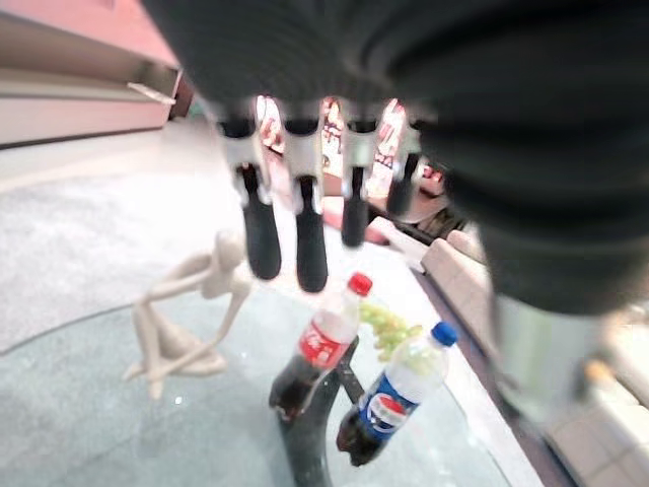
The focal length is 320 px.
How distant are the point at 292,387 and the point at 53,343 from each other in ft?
0.894

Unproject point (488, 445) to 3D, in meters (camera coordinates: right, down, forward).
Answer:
(0.303, 0.350, 0.608)

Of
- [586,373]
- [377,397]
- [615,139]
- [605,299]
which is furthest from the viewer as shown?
[377,397]

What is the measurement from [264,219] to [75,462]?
31.1 cm

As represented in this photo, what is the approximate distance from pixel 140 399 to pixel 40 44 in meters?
1.954

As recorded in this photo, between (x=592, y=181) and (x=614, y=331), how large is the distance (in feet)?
0.333

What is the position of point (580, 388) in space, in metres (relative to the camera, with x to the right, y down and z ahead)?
(0.119, 0.059, 0.150)

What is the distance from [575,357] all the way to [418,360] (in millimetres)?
270

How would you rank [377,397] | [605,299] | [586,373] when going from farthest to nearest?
[377,397], [586,373], [605,299]

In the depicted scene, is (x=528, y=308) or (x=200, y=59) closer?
(x=200, y=59)

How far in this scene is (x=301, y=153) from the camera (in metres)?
0.113

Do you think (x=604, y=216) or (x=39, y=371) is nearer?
(x=604, y=216)

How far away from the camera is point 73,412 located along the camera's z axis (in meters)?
0.305

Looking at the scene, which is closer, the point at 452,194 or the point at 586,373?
the point at 452,194

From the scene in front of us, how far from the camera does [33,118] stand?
1420 mm

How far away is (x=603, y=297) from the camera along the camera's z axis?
0.326 feet

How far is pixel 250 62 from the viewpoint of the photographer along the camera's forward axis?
2.56 inches

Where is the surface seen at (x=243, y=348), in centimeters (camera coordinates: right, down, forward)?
(-12.7, 12.6, 46.6)

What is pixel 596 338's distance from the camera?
12.1 cm

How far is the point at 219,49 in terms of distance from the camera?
61 millimetres

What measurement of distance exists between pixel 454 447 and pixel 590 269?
0.578m

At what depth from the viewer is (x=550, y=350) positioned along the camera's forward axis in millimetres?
134

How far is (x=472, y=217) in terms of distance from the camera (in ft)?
0.248
